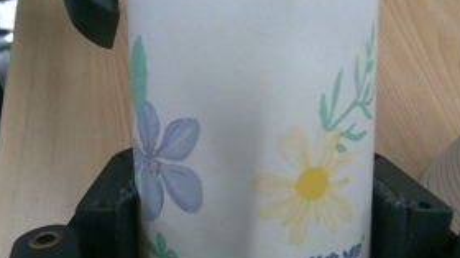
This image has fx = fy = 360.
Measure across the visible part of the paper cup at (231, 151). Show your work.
Real size ≈ 4.6 cm
Endpoints: (135, 151), (372, 151)
Size in pixels = 372 - 135 = 237 px
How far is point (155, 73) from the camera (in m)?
0.062
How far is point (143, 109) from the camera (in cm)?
6.7
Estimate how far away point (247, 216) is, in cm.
6.2
